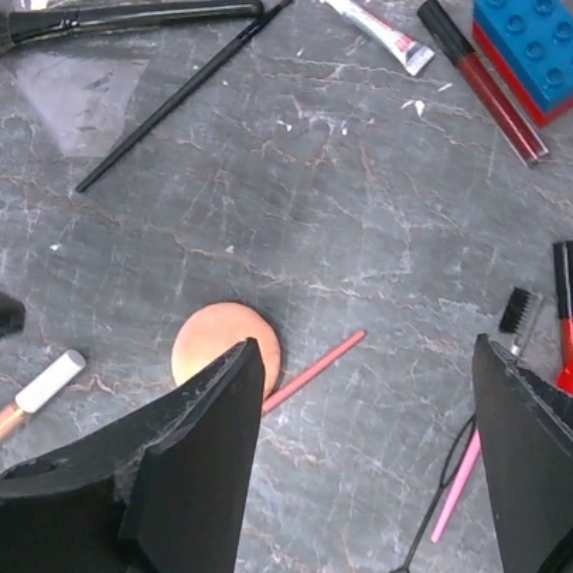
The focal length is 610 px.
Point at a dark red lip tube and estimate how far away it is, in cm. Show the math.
Location: (519, 133)
Endpoints: (423, 3), (538, 159)
Apparent span = √((538 − 423)² + (159 − 3)²) = 194 px
True span ≈ 10.3 cm
Depth = focal length × true span ÷ apparent span = 610 × 10.3 ÷ 194 = 32.4 cm
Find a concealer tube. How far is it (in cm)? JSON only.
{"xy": [61, 371], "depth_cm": 33.6}
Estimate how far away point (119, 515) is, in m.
0.066
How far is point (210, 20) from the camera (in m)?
0.348
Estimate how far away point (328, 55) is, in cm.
33.9
